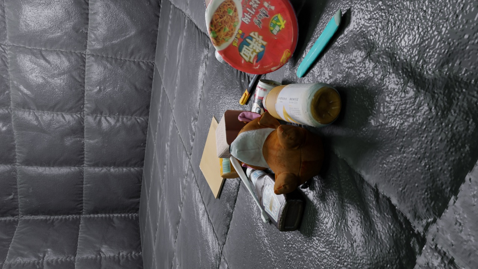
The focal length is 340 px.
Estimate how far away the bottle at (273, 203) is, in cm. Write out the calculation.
Edges: (250, 168), (289, 231)
True span parallel to the image plane ≈ 14.9 cm
Apparent span = √((289 − 250)² + (231 − 168)²) = 74 px
Depth = focal length × true span / apparent span = 340 × 14.9 / 74 = 68.5 cm
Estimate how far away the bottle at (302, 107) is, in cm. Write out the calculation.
Edges: (262, 103), (341, 103)
True span parallel to the image plane ≈ 13.6 cm
Apparent span = 341 − 262 = 79 px
Depth = focal length × true span / apparent span = 340 × 13.6 / 79 = 58.5 cm
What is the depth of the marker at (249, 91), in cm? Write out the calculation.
Edges: (259, 74), (241, 104)
True span parallel to the image plane ≈ 8.7 cm
Apparent span = √((259 − 241)² + (104 − 74)²) = 35 px
Depth = focal length × true span / apparent span = 340 × 8.7 / 35 = 84.5 cm
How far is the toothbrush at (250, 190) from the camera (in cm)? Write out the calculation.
Edges: (231, 156), (268, 222)
True span parallel to the image plane ≈ 17.1 cm
Apparent span = √((268 − 231)² + (222 − 156)²) = 76 px
Depth = focal length × true span / apparent span = 340 × 17.1 / 76 = 76.5 cm
